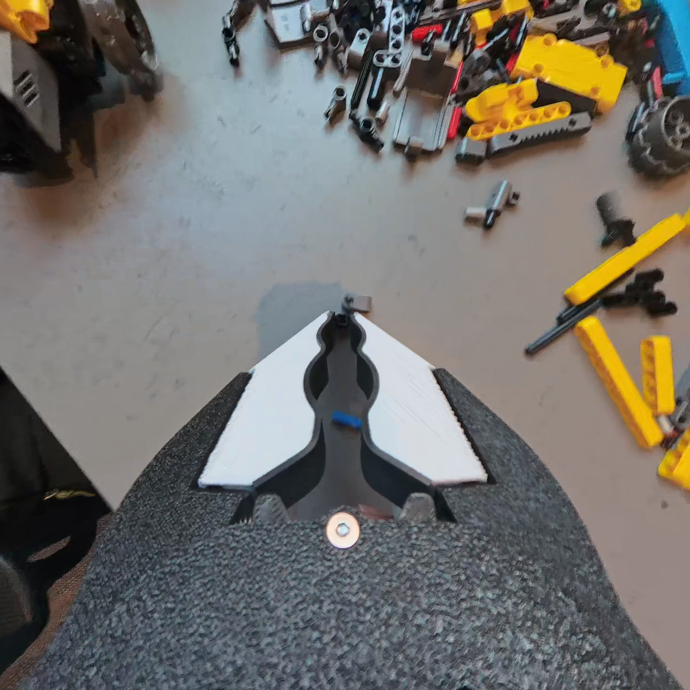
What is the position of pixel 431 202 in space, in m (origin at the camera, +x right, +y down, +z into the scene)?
(0.047, -0.077, 0.158)

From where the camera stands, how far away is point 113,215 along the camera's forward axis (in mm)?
155

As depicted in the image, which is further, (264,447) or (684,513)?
(684,513)

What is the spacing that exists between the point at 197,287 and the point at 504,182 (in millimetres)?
171

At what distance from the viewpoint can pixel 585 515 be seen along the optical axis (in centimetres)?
15.2

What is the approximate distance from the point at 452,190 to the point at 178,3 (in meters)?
0.183

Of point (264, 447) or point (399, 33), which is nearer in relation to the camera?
point (264, 447)

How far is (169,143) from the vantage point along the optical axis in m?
0.157

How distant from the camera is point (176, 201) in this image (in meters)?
0.156

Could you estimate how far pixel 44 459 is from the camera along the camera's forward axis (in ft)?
0.789

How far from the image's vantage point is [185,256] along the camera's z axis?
0.155 metres

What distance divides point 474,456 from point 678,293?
7.17 inches

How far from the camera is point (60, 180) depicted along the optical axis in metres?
0.155

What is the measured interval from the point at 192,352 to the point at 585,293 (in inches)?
8.12

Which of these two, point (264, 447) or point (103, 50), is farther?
point (103, 50)

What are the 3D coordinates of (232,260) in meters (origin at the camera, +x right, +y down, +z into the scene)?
(-0.060, -0.045, 0.155)

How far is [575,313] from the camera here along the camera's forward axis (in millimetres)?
153
